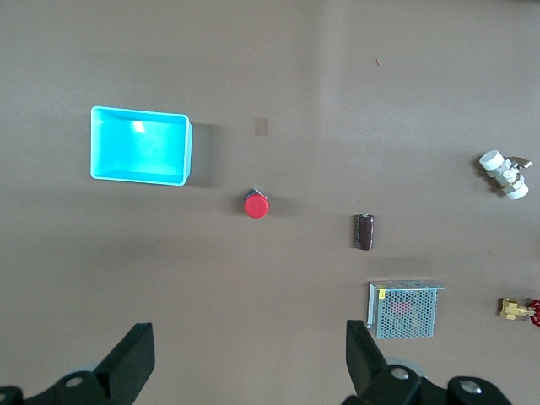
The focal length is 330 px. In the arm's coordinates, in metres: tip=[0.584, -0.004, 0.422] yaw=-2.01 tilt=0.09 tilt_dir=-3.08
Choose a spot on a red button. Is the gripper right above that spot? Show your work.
Red button: pixel (256, 204)
Where the gripper would land: (256, 208)
Error right in the image ≈ 0.000 m
Error up in the image ≈ 0.005 m
Image right, in the arm's axes = (cos(yaw), sin(yaw)) = (cos(-2.01), sin(-2.01)) = (-0.425, -0.905)
Image up, in the arm's axes = (-sin(yaw), cos(yaw)) = (0.905, -0.425)
Move = error right × image right + error up × image up = 0.000 × (-0.425, -0.905) + 0.005 × (0.905, -0.425) = (0.005, -0.002) m
New position = tip + move = (0.584, -0.004) + (0.005, -0.002) = (0.589, -0.006) m
Distance to move = √(0.005² + (-0.002)²) = 0.005 m
Lined up (within 0.02 m)? 0.005 < 0.02, so yes
